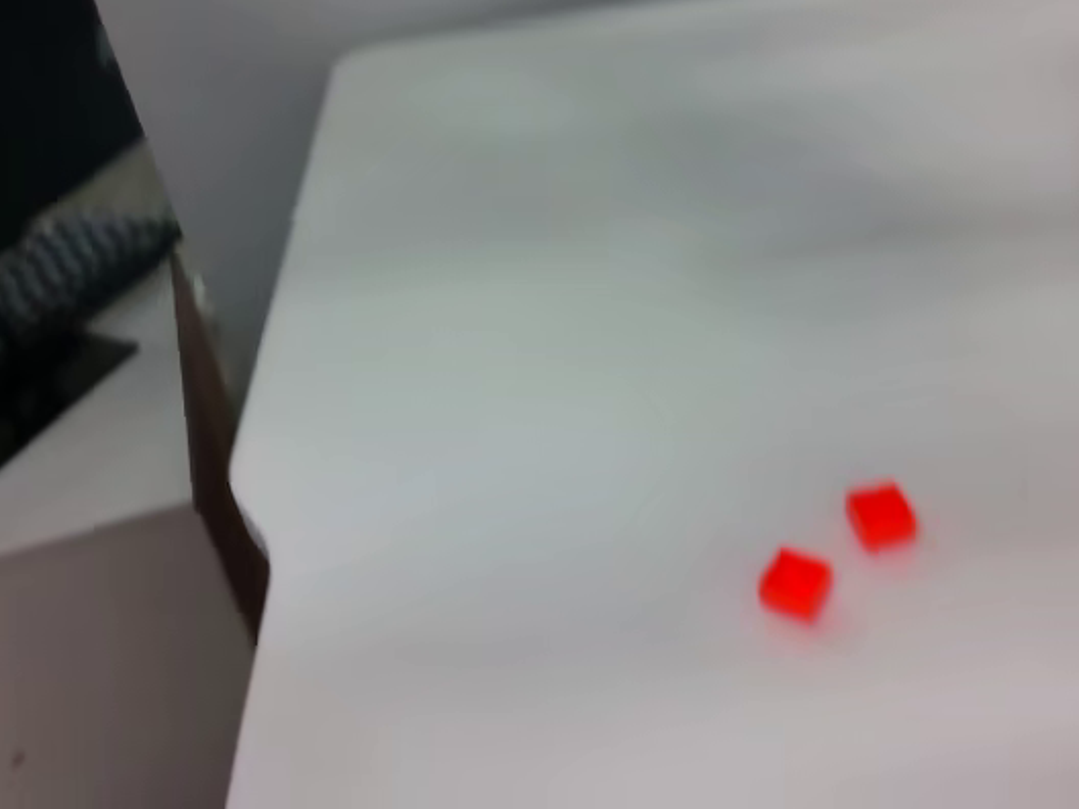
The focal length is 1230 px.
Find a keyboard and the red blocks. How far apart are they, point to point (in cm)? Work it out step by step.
Keyboard: at (19, 299), depth: about 95.4 cm
Red blocks: at (793, 583), depth: about 35.9 cm
Gap across the image: about 46.2 cm
Depth gap = 95.4 - 35.9 = 59.5 cm
Straight-line distance = sqrt(gap across the image^2 + depth gap^2) = sqrt(46.2^2 + 59.5^2) = 75.3 cm
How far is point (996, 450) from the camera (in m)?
0.39
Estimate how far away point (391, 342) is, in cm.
49.8
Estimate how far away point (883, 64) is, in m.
0.60
